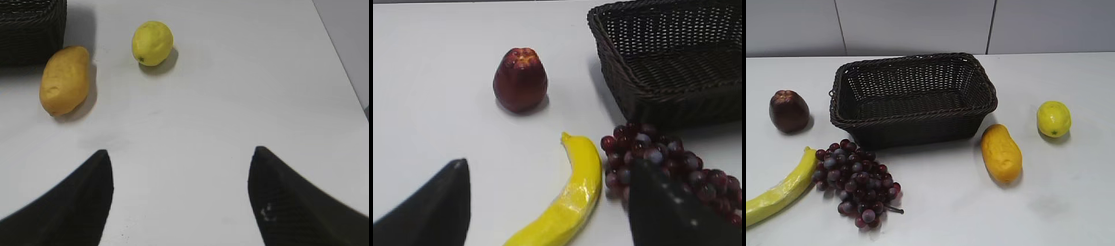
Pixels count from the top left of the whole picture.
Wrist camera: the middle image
Please report the distance between the fingertips and the dark red apple at <520, 78>. Give it in cm. No need to be exact.
34 centimetres.
What offset, measured in the gripper's frame, separates the fingertips from the banana at <556, 214>? Give it in cm. No need to be exact.
Right: 1 centimetre / down: 17 centimetres / forward: 20 centimetres.
